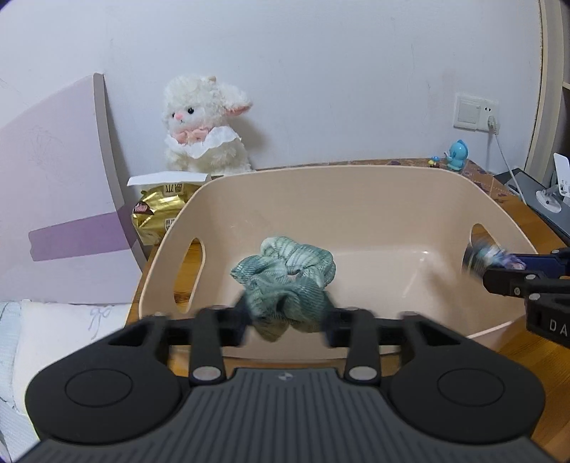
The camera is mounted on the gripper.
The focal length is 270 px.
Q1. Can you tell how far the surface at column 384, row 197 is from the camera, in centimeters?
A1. About 29.1 cm from the camera.

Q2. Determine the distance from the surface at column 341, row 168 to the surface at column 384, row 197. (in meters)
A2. Approximately 0.063 m.

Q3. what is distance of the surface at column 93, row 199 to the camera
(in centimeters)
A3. Around 45.3 cm.

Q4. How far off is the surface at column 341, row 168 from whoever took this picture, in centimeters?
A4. 27.4 cm or so.

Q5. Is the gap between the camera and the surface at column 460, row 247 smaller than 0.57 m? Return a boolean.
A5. true

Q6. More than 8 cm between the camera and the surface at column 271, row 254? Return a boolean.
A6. true

